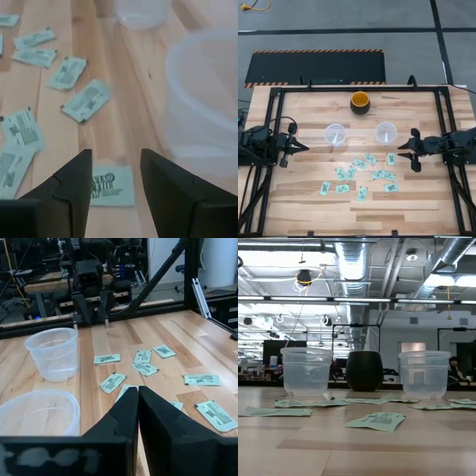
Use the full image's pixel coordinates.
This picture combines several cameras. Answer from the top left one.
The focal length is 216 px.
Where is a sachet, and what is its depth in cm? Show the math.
Position in the image: (109, 185)
Edge pixels: (112, 206), (115, 165)
Apparent size = sqrt((115 - 112)^2 + (206 - 165)^2) = 41 px
Physical size: about 3.6 cm
Depth = focal length * physical size / apparent size = 216 * 3.6 / 41 = 19.0 cm
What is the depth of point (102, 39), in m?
0.323
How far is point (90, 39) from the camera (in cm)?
32.7
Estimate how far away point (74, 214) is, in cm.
6.5
